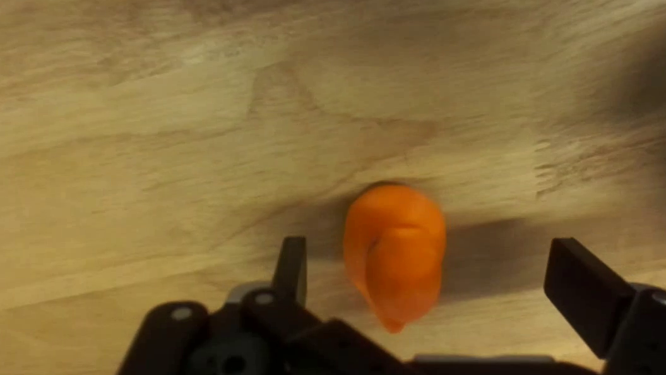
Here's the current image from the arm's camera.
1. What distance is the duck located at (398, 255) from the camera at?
Estimated at 14.0 cm.
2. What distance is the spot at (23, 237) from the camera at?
Estimated at 18.2 cm.
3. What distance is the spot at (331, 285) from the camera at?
Estimated at 18.5 cm.
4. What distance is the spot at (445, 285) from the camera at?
Estimated at 18.3 cm.
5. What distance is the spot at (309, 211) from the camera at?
Estimated at 17.4 cm.
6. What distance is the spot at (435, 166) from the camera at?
Estimated at 16.5 cm.
